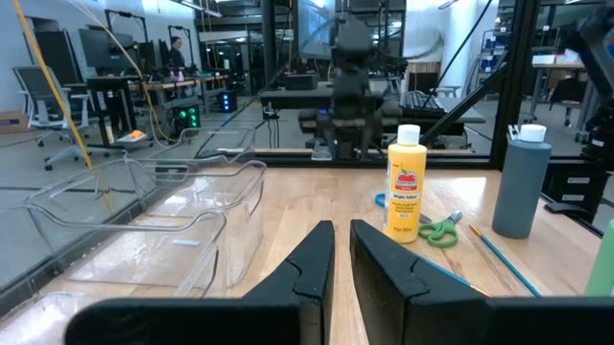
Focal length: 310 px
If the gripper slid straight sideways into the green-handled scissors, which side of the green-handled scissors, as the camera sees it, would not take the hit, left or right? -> right
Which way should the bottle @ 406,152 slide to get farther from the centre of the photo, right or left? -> right
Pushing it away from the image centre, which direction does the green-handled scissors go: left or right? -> right
